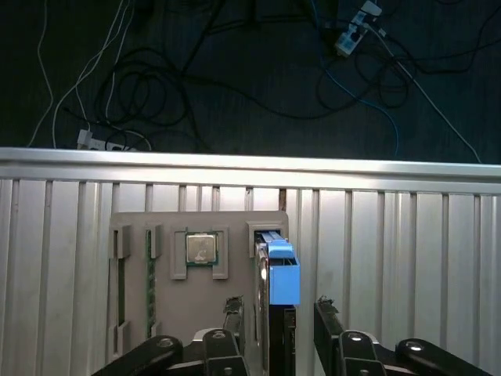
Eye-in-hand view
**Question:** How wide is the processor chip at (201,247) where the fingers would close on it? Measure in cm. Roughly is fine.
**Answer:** 3 cm

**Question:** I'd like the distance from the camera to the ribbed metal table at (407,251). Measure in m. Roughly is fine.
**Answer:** 0.37 m

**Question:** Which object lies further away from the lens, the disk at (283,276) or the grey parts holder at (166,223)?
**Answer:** the grey parts holder

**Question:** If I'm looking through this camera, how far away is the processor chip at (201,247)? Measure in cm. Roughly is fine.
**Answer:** 35 cm

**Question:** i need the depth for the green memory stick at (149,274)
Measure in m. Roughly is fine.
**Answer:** 0.34 m

